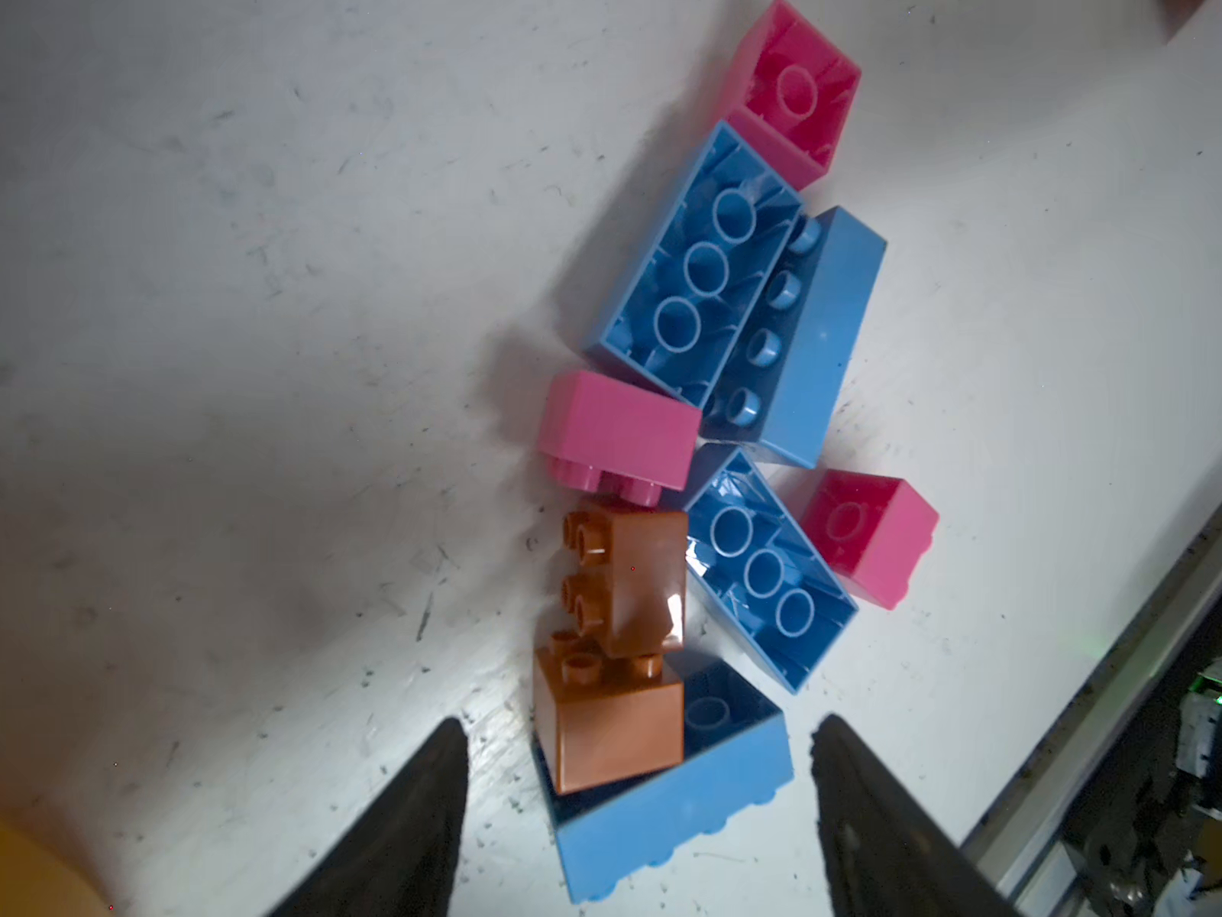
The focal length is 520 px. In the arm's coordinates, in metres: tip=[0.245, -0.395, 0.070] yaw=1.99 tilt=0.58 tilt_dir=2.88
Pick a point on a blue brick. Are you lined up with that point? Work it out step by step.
Blue brick: pixel (771, 587)
Spot straight below the gripper: (589, 671)
Error right in the picture ≈ 0.055 m
Error up in the picture ≈ 0.013 m
Picture right, in the arm's axes = (cos(yaw), sin(yaw)) = (cos(1.99), sin(1.99)) = (-0.407, 0.913)
Picture up, in the arm's axes = (-sin(yaw), cos(yaw)) = (-0.913, -0.407)
Move = error right * picture right + error up * picture up = 0.055 * (-0.407, 0.913) + 0.013 * (-0.913, -0.407) = (-0.034, 0.045) m
Target = tip + move = (0.245, -0.395) + (-0.034, 0.045) = (0.211, -0.350) m
Distance to move = sqrt((-0.034)^2 + 0.045^2) = 0.056 m
Lined up (within 0.02 m)? 0.056 >= 0.02, so no
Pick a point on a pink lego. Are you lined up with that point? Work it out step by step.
Pink lego: pixel (868, 523)
Spot straight below the gripper: (589, 671)
Error right in the picture ≈ 0.084 m
Error up in the picture ≈ 0.028 m
Picture right, in the arm's axes = (cos(yaw), sin(yaw)) = (cos(1.99), sin(1.99)) = (-0.407, 0.913)
Picture up, in the arm's axes = (-sin(yaw), cos(yaw)) = (-0.913, -0.407)
Move = error right * picture right + error up * picture up = 0.084 * (-0.407, 0.913) + 0.028 * (-0.913, -0.407) = (-0.060, 0.065) m
Target = tip + move = (0.245, -0.395) + (-0.060, 0.065) = (0.185, -0.330) m
Distance to move = sqrt((-0.060)^2 + 0.065^2) = 0.088 m
Lined up (within 0.02 m)? 0.088 >= 0.02, so no
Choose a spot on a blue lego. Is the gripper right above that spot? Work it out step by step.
Blue lego: pixel (776, 393)
Spot straight below the gripper: (589, 671)
Error right in the picture ≈ 0.048 m
Error up in the picture ≈ 0.063 m
Picture right, in the arm's axes = (cos(yaw), sin(yaw)) = (cos(1.99), sin(1.99)) = (-0.407, 0.913)
Picture up, in the arm's axes = (-sin(yaw), cos(yaw)) = (-0.913, -0.407)
Move = error right * picture right + error up * picture up = 0.048 * (-0.407, 0.913) + 0.063 * (-0.913, -0.407) = (-0.077, 0.018) m
Target = tip + move = (0.245, -0.395) + (-0.077, 0.018) = (0.168, -0.377) m
Distance to move = sqrt((-0.077)^2 + 0.018^2) = 0.079 m
Lined up (within 0.02 m)? 0.079 >= 0.02, so no
